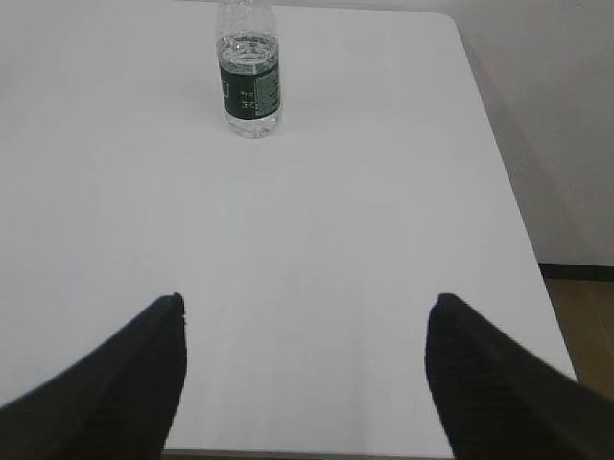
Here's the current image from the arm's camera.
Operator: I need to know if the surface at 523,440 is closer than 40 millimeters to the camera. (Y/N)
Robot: N.
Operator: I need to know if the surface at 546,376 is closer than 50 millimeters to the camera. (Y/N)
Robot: N.
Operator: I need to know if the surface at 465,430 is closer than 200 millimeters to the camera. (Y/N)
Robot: Y.
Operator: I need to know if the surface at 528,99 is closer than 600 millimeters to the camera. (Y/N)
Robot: N.
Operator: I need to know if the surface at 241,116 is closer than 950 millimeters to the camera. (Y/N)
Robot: Y.
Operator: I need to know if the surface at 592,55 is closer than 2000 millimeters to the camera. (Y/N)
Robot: Y.
